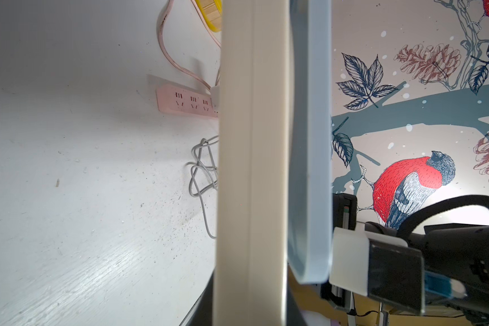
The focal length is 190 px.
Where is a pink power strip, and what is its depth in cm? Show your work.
Pixel: (179, 101)
Edge pixels: (185, 115), (189, 90)
Size in pixels = √((189 − 185)² + (115 − 90)²) = 25 px
Real size ≈ 5.0 cm
Distance = focal length × real size ÷ size in pixels = 190 × 5.0 ÷ 25 = 38.0 cm
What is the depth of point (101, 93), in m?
0.26
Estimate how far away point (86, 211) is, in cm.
23.1
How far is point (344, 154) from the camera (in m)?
0.77
